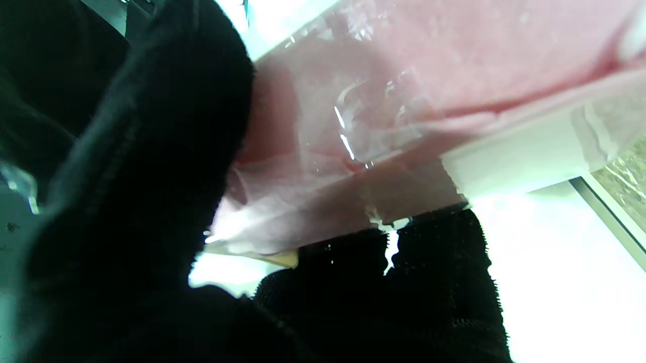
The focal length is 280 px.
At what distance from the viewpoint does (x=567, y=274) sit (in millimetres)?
425

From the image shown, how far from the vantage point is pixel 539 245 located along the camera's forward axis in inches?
18.05

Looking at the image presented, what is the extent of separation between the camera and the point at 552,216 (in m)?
0.463

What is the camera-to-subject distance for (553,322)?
411mm

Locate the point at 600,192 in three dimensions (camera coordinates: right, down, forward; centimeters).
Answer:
(40.5, 1.0, 40.2)

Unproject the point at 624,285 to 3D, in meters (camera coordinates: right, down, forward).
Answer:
(0.429, 0.144, 0.387)

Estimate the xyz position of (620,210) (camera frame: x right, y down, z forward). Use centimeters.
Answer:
(40.5, 3.4, 37.3)

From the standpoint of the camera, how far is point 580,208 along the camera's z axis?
0.448 meters

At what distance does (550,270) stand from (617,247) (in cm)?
9.5

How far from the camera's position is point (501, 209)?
506 millimetres

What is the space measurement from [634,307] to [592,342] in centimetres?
7.5

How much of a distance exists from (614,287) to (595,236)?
7.6 cm

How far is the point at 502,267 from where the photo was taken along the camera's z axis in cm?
47.2

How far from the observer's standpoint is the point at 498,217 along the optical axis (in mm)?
505

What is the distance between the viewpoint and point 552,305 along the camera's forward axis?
16.52 inches
